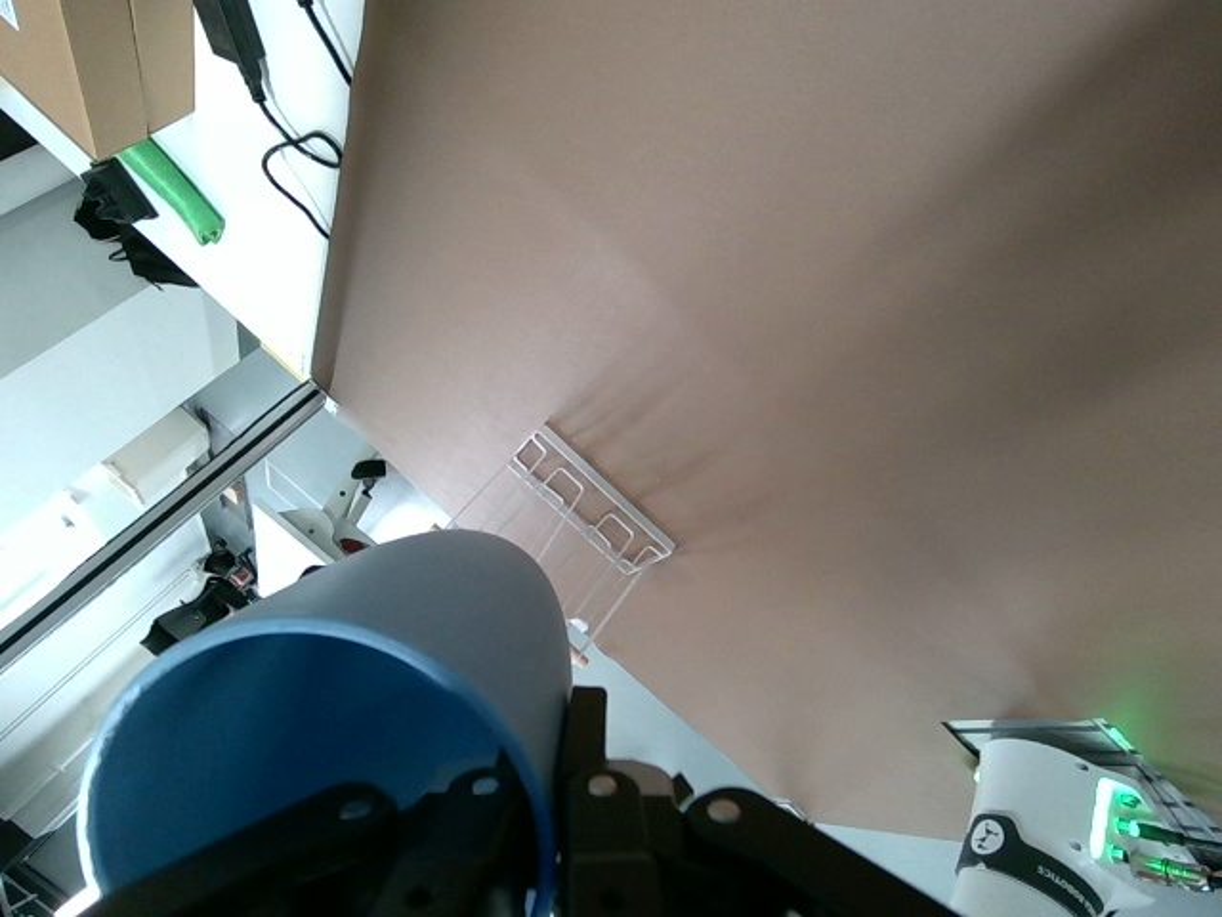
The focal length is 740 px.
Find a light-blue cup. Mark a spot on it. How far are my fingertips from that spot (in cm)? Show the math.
Where the fingertips would meet: pixel (567, 730), depth: about 16.4 cm
Light-blue cup: pixel (413, 660), depth: about 10.9 cm
Forward = object depth - fingertip depth = 10.9 - 16.4 = -5.5 cm
Right of the fingertips: about -1.9 cm
Down from the fingertips: about -3.0 cm
Straight-line distance = sqrt(forward^2 + right^2 + down^2) = sqrt((-5.5)^2 + (-1.9)^2 + (-3.0)^2) = 6.5 cm
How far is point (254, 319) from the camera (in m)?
1.216
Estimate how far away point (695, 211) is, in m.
0.565
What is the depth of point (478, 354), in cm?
89.1
